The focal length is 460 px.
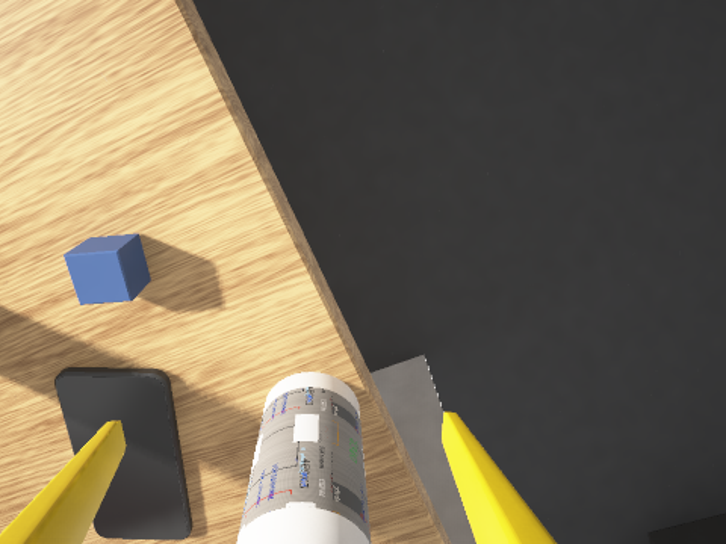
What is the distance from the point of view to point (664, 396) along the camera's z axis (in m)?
1.245

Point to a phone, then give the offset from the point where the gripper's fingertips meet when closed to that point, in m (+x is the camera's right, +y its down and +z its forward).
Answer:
[148, 457], offset (-0.118, 0.078, 0.161)

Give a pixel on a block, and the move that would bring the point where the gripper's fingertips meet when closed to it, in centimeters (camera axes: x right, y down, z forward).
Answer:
[108,269], offset (-10.4, -4.5, 8.8)

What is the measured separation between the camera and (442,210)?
39.81 inches

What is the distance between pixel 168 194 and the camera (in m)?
0.230

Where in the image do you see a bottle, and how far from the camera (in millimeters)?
(307, 467), 209 millimeters

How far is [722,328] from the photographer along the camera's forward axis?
1.173m

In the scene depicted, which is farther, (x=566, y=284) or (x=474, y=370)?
(x=474, y=370)

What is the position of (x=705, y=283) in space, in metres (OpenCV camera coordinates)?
(0.773, 0.026, 1.122)

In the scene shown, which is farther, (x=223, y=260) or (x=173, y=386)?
(x=173, y=386)

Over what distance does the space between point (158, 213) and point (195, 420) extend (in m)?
0.139

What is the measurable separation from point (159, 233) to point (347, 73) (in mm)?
751

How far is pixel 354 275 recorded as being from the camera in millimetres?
1057

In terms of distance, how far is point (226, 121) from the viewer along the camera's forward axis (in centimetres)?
21.8

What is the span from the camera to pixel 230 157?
22.5 centimetres

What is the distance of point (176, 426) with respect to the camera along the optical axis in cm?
28.4

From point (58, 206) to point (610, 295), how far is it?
1.155 metres

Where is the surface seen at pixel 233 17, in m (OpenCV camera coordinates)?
(-0.244, -0.478, 0.835)

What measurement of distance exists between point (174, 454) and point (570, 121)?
954 mm

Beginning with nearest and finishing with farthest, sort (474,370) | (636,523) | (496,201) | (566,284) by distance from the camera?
(496,201) → (566,284) → (474,370) → (636,523)
